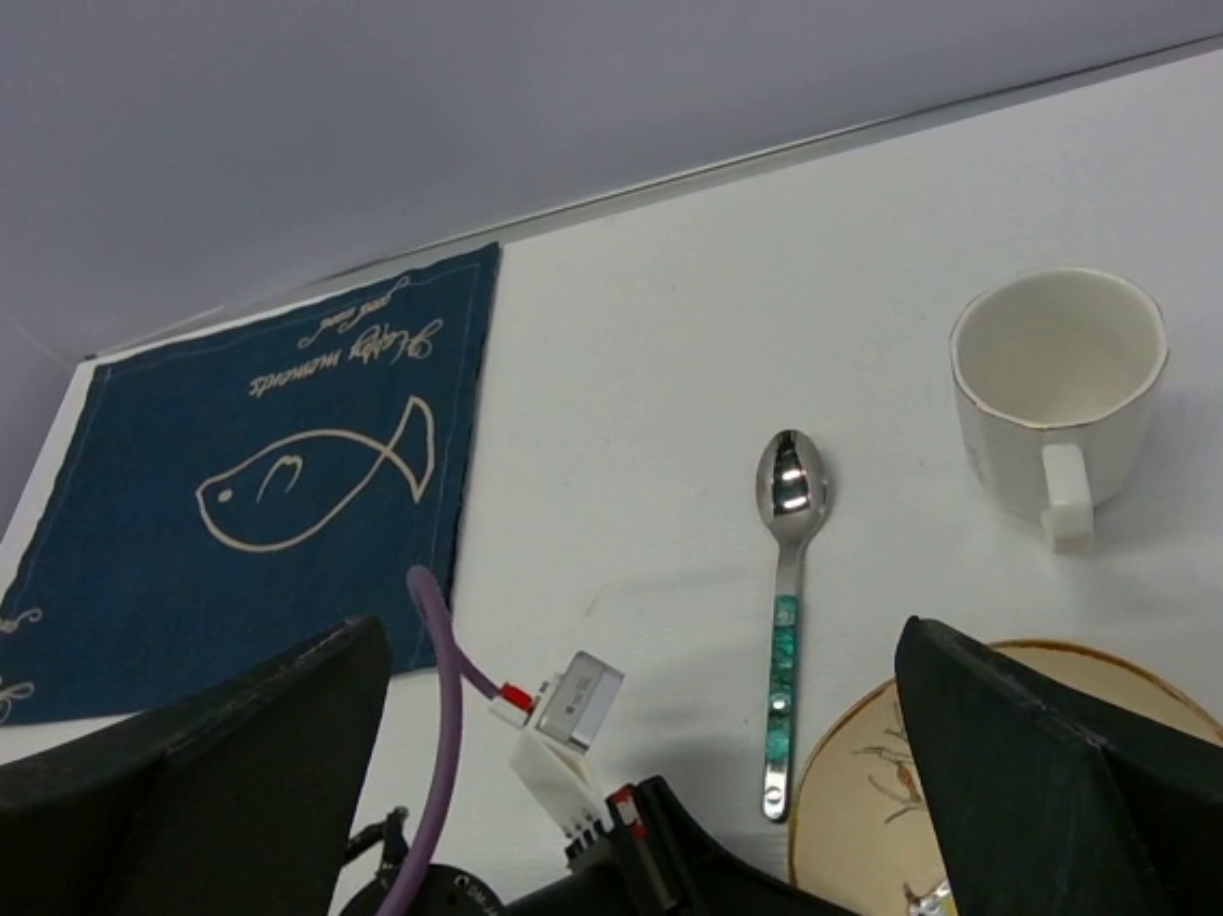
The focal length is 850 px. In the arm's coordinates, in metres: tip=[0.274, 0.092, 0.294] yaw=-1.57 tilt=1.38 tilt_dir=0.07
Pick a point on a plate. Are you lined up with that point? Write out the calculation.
Plate: at (863, 841)
Going straight down, the gripper lands at: (877, 854)
Error right in the image ~ -0.005 m
Error up in the image ~ 0.006 m
Image right, in the arm's axes = (cos(yaw), sin(yaw)) = (cos(-1.57), sin(-1.57)) = (0.001, -1.000)
Image up, in the arm's axes = (-sin(yaw), cos(yaw)) = (1.000, 0.001)
Move = error right * image right + error up * image up = -0.005 * (0.001, -1.000) + 0.006 * (1.000, 0.001) = (0.006, 0.005) m
Goal = tip + move = (0.274, 0.092) + (0.006, 0.005) = (0.280, 0.097) m
Length of the move = sqrt(0.006**2 + 0.005**2) = 0.008 m
Lined up (within 0.02 m)? 0.008 < 0.02, so yes
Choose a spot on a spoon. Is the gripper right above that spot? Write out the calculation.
Spoon: at (789, 485)
Going straight down, the gripper lands at: (877, 854)
Error right in the image ~ -0.021 m
Error up in the image ~ 0.193 m
Image right, in the arm's axes = (cos(yaw), sin(yaw)) = (cos(-1.57), sin(-1.57)) = (0.001, -1.000)
Image up, in the arm's axes = (-sin(yaw), cos(yaw)) = (1.000, 0.001)
Move = error right * image right + error up * image up = -0.021 * (0.001, -1.000) + 0.193 * (1.000, 0.001) = (0.193, 0.021) m
Goal = tip + move = (0.274, 0.092) + (0.193, 0.021) = (0.467, 0.113) m
Length of the move = sqrt(0.193**2 + 0.021**2) = 0.194 m
Lined up (within 0.02 m)? 0.194 >= 0.02, so no
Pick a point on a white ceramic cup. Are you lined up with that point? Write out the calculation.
White ceramic cup: at (1059, 355)
Going straight down, the gripper lands at: (877, 854)
Error right in the image ~ 0.120 m
Error up in the image ~ 0.203 m
Image right, in the arm's axes = (cos(yaw), sin(yaw)) = (cos(-1.57), sin(-1.57)) = (0.001, -1.000)
Image up, in the arm's axes = (-sin(yaw), cos(yaw)) = (1.000, 0.001)
Move = error right * image right + error up * image up = 0.120 * (0.001, -1.000) + 0.203 * (1.000, 0.001) = (0.203, -0.120) m
Goal = tip + move = (0.274, 0.092) + (0.203, -0.120) = (0.477, -0.028) m
Length of the move = sqrt(0.203**2 + (-0.120)**2) = 0.236 m
Lined up (within 0.02 m)? 0.236 >= 0.02, so no
